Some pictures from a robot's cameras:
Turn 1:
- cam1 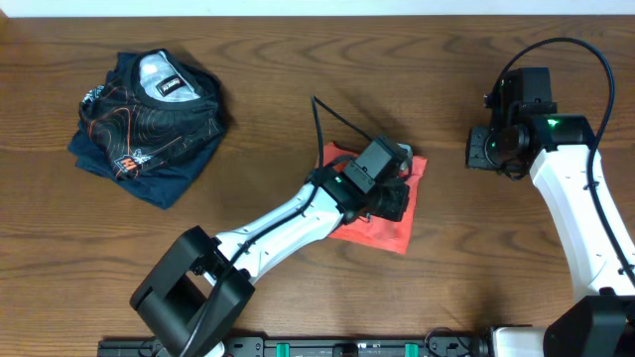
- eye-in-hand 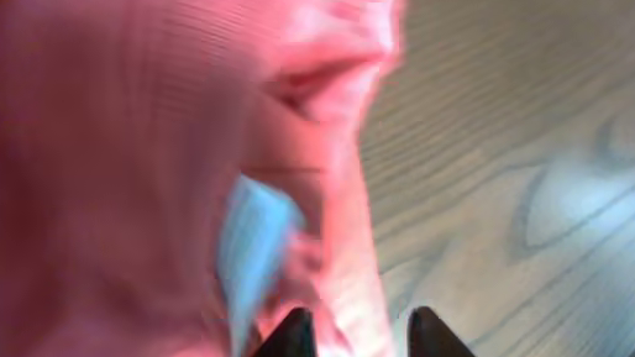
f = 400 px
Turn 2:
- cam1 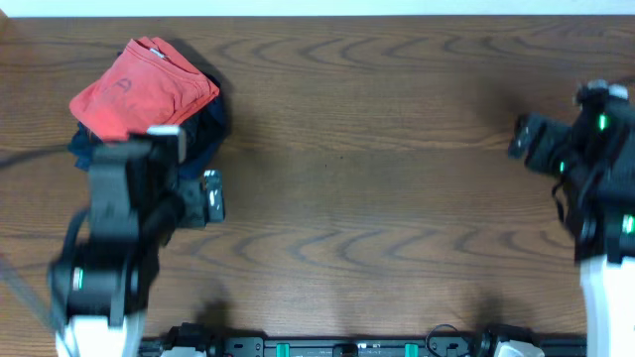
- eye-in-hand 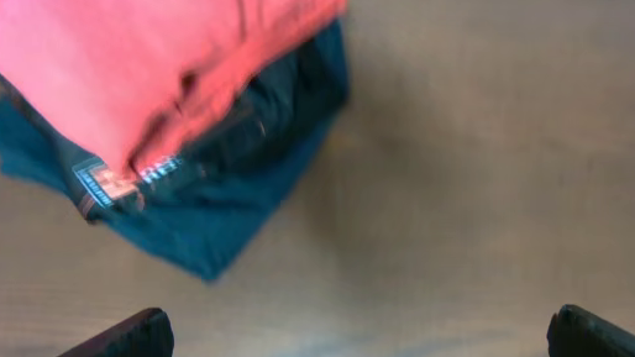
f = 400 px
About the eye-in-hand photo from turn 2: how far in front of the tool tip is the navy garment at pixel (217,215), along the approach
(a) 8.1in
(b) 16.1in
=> (a) 8.1in
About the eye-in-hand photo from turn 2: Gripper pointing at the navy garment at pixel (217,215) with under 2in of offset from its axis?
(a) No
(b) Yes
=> (a) No
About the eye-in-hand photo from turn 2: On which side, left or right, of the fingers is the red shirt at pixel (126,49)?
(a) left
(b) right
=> (a) left
